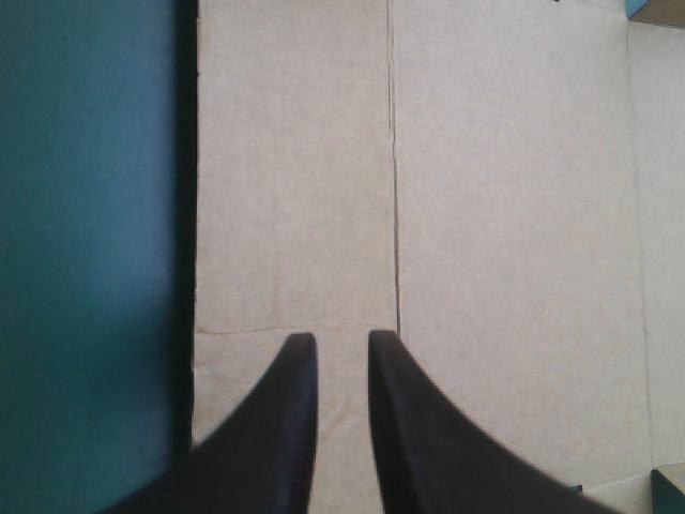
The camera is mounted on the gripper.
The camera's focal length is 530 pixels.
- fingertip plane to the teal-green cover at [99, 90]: 9.1 centimetres.
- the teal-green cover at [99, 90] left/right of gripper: Left.
